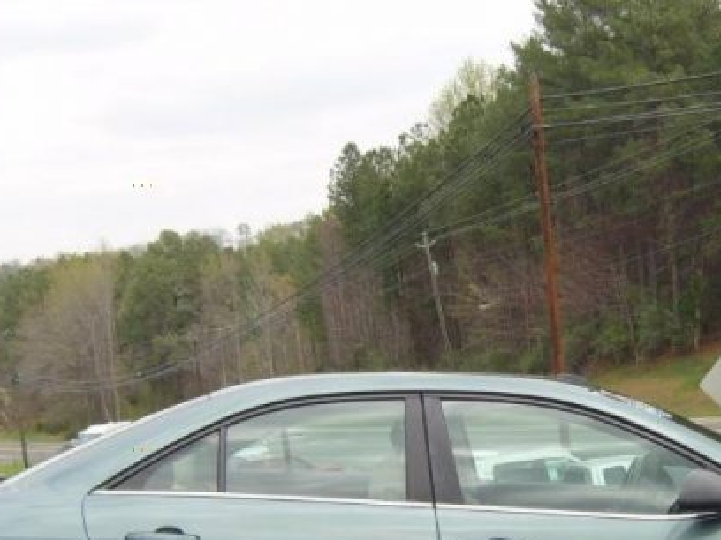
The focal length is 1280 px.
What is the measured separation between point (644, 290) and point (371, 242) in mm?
20156

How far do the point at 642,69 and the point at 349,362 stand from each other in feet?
98.7

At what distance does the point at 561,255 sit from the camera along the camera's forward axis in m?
63.0

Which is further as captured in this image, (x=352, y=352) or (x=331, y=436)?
(x=352, y=352)

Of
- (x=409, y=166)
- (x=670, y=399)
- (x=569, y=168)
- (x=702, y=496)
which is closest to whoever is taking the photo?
(x=702, y=496)

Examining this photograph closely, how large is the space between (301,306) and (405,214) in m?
9.19

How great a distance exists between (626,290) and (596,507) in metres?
57.7

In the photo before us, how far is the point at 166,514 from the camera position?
426 centimetres

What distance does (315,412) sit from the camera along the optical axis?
14.6 feet

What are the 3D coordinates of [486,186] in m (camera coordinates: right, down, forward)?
(6.42, -4.26, 64.83)

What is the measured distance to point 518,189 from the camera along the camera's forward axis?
63223 millimetres

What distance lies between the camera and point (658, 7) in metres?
56.7

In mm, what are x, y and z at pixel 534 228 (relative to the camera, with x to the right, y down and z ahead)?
(8755, -2103, 63944)

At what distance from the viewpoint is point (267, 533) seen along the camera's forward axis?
13.7ft

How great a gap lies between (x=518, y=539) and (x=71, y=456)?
1.58 metres

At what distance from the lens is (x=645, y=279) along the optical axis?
61059mm

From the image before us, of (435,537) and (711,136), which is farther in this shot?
(711,136)

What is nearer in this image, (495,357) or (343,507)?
(343,507)

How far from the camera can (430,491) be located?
4.22 m

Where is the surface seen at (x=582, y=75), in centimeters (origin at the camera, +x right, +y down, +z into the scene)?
(964, -849, 5546)

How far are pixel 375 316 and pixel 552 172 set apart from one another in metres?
17.6

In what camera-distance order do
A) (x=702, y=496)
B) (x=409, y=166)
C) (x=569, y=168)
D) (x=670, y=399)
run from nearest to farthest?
(x=702, y=496) → (x=670, y=399) → (x=569, y=168) → (x=409, y=166)

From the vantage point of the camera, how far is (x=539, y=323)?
61.7 metres
